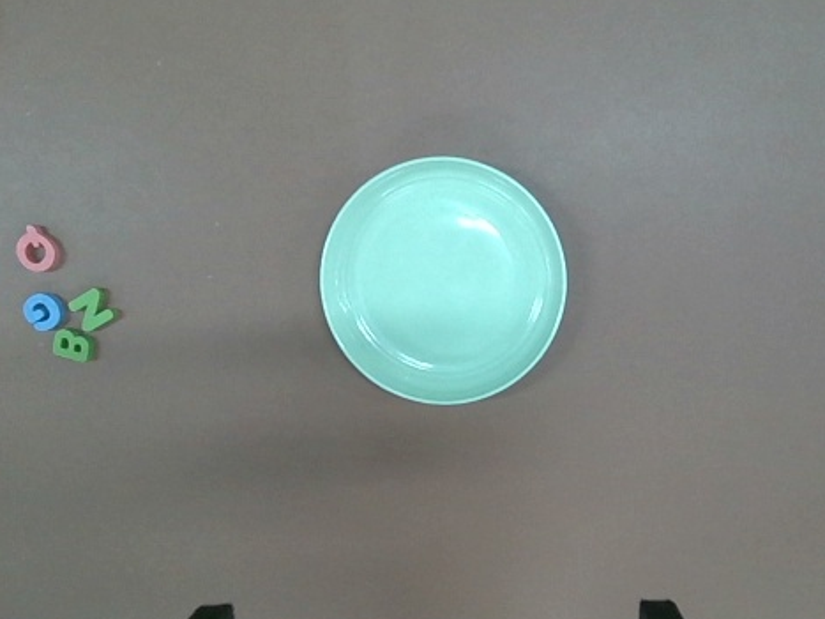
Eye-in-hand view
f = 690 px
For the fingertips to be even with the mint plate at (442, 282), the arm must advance 0.419 m.
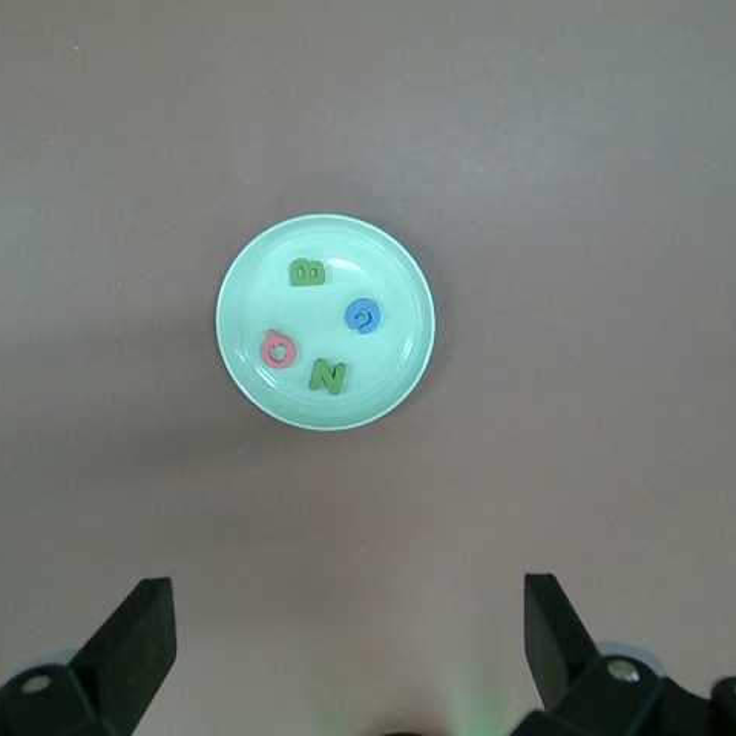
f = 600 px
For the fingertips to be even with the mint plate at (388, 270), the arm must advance 0.399 m.
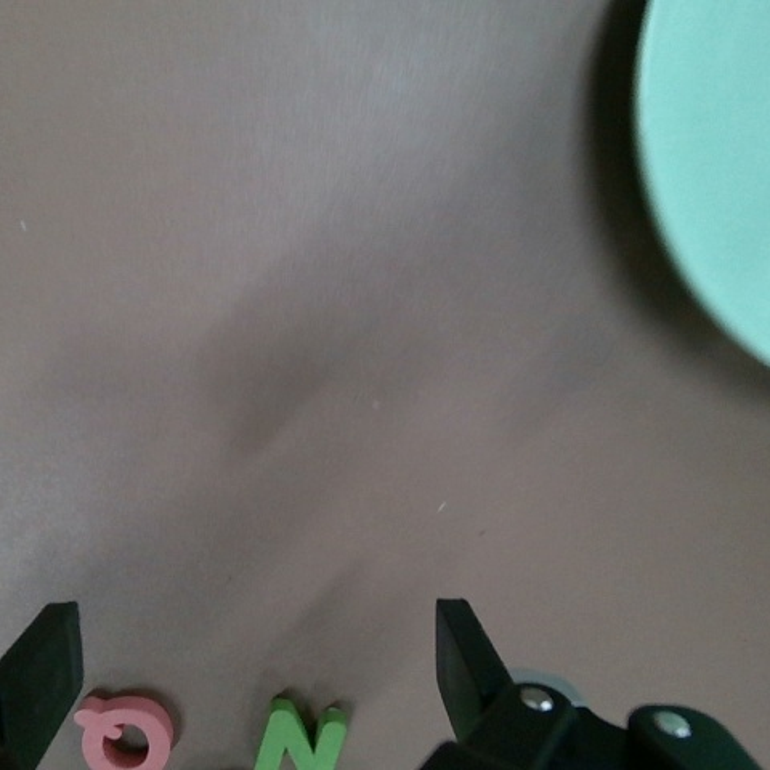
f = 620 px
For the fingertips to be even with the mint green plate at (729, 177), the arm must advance 0.056 m.
